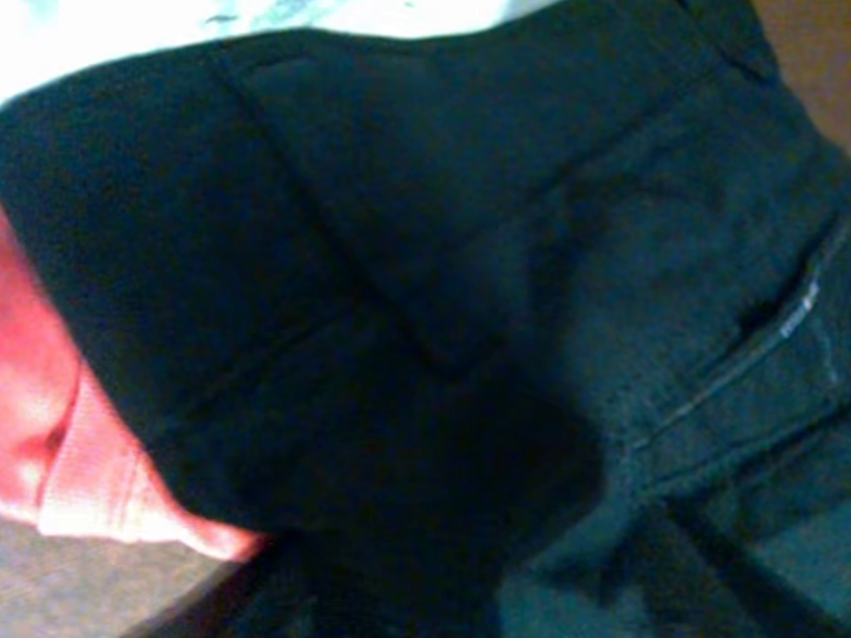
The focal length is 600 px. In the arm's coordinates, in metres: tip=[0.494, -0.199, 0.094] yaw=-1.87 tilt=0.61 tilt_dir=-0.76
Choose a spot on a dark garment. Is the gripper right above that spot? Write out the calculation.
Dark garment: at (501, 310)
Spot straight below the gripper: (397, 445)
Gap right in the picture ~ 0.038 m
Gap up in the picture ~ 0.047 m
Picture right, in the arm's axes = (cos(yaw), sin(yaw)) = (cos(-1.87), sin(-1.87)) = (-0.295, -0.956)
Picture up, in the arm's axes = (-sin(yaw), cos(yaw)) = (0.956, -0.295)
Move = gap right * picture right + gap up * picture up = 0.038 * (-0.295, -0.956) + 0.047 * (0.956, -0.295) = (0.034, -0.050) m
Target = tip + move = (0.494, -0.199) + (0.034, -0.050) = (0.528, -0.249) m
Distance to move = sqrt(0.034**2 + (-0.050)**2) = 0.060 m
Lined up (within 0.02 m)? 0.060 >= 0.02, so no
